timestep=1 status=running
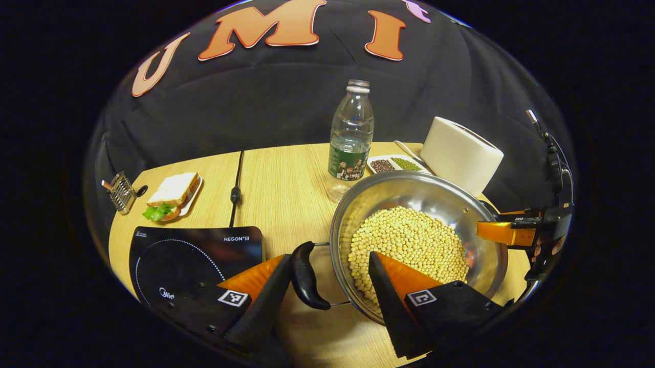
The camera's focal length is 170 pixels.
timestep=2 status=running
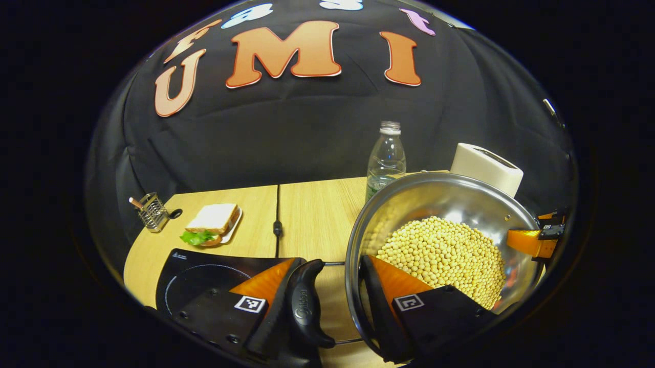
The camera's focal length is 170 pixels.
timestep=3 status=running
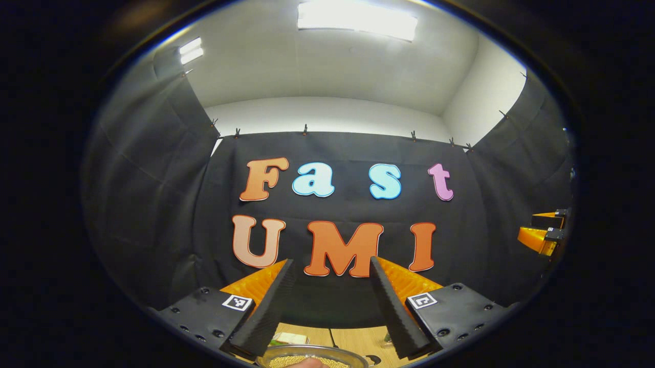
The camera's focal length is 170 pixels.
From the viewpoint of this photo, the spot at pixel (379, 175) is 889 mm away.
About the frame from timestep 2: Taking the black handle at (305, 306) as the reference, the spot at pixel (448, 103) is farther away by 369 mm.
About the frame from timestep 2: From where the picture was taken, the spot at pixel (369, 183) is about 276 mm away.
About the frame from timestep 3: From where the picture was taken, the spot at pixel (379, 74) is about 1686 mm away.
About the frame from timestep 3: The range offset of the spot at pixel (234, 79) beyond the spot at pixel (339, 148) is 565 mm.
